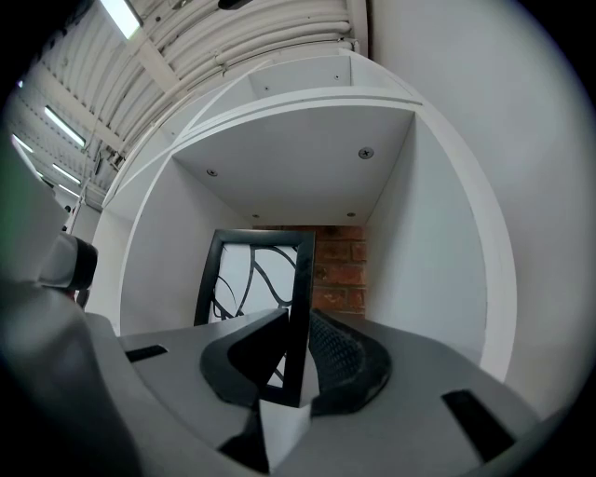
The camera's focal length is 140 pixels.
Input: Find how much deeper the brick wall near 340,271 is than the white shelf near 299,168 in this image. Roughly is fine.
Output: 18 cm
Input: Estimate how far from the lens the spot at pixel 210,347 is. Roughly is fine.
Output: 4 cm
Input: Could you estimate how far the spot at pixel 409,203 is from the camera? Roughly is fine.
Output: 10 cm
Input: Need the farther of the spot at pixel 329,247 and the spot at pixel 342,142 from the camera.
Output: the spot at pixel 329,247
